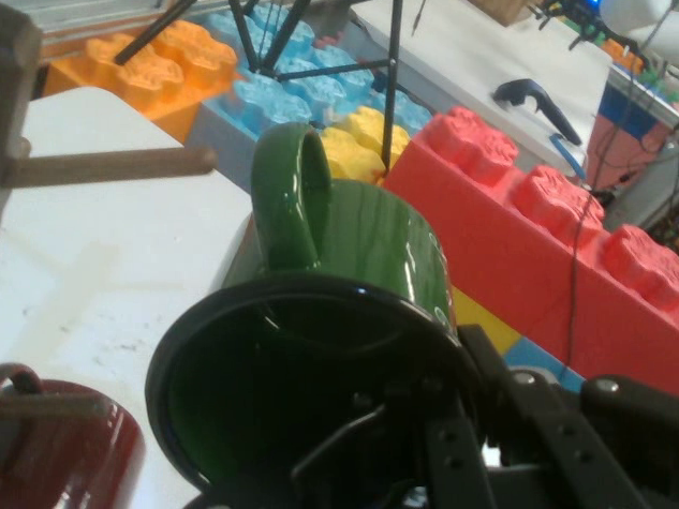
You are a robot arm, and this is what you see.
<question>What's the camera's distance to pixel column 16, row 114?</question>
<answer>17.0 cm</answer>
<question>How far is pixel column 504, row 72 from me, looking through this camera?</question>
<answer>177.4 cm</answer>
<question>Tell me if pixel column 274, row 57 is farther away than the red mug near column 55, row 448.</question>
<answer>yes</answer>
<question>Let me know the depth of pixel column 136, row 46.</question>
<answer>89.9 cm</answer>
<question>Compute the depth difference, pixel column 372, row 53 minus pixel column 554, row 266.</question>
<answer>56.1 cm</answer>
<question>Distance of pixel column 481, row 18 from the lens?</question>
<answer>210.5 cm</answer>
